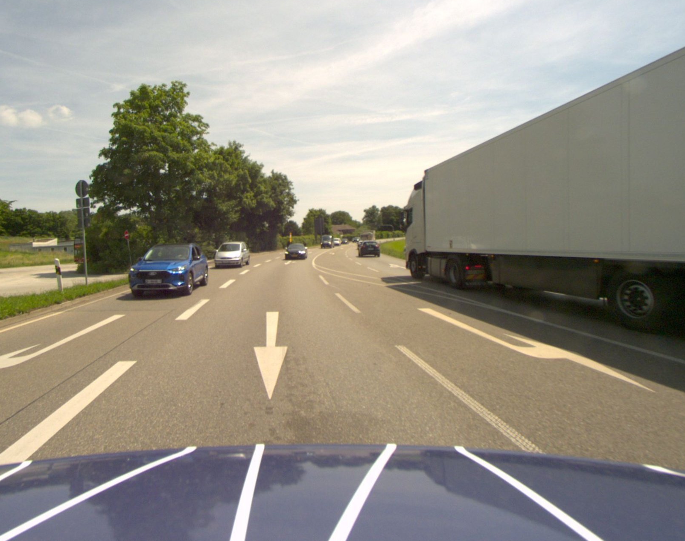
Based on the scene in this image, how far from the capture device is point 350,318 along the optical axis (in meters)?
8.34

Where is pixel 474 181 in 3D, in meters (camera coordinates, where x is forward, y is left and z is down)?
(11.29, -3.35, -2.38)

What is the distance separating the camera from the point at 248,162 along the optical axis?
44.3 m

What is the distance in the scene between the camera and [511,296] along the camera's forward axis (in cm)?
1172

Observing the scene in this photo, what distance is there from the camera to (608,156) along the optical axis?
7.25m

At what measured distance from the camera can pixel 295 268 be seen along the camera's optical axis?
2293 cm

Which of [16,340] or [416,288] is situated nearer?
[16,340]

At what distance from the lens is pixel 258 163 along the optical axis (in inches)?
1703

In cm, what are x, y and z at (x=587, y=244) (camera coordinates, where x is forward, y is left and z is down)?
(783, -410, -47)

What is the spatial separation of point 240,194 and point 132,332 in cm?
3470

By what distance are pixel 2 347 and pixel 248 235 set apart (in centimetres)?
4620

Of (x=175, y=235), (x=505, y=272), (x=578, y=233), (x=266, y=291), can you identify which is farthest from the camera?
(x=175, y=235)

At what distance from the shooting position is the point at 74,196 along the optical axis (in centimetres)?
1142

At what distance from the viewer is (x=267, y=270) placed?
22.8 meters

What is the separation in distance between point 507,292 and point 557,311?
3.19 meters

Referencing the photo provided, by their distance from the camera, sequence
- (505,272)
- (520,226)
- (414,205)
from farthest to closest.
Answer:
(414,205), (505,272), (520,226)

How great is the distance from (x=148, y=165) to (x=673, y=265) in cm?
2573

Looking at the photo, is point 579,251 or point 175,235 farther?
point 175,235

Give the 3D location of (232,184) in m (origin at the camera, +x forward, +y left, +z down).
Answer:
(34.66, 10.46, -8.02)

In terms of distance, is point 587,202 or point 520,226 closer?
point 587,202

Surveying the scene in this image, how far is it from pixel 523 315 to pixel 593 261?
70.2 inches

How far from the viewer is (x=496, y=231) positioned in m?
10.4

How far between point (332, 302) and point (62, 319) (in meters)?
6.76
